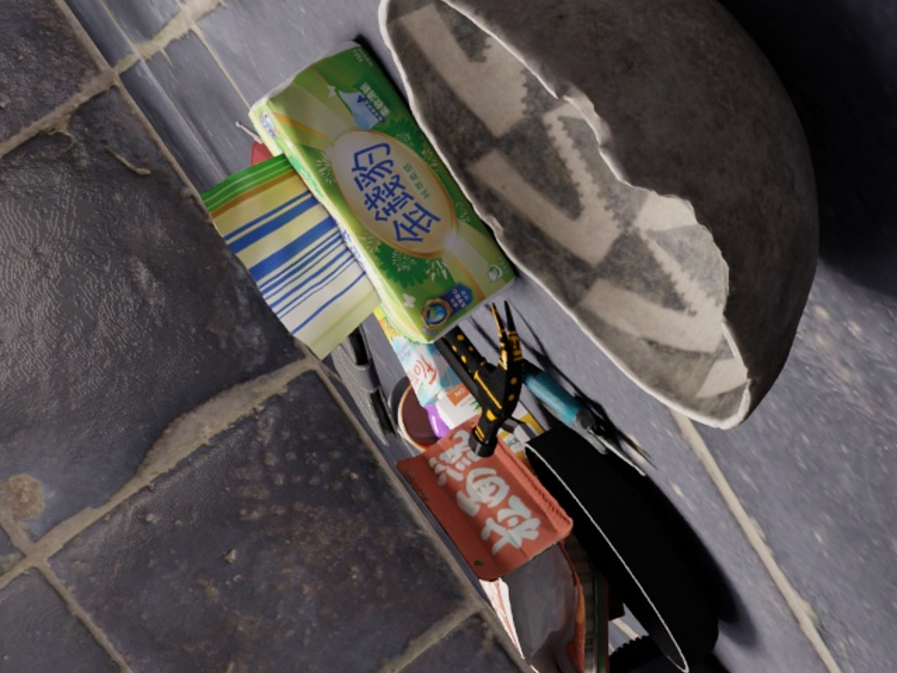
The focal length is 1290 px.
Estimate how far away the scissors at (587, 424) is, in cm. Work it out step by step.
Opposite edges: (525, 371), (650, 470)
Actual size across the view: about 11.3 cm
Apparent size = sqrt((650 - 525)^2 + (470 - 371)^2) = 159 px
Distance = focal length * actual size / apparent size = 1290 * 11.3 / 159 = 91.7 cm
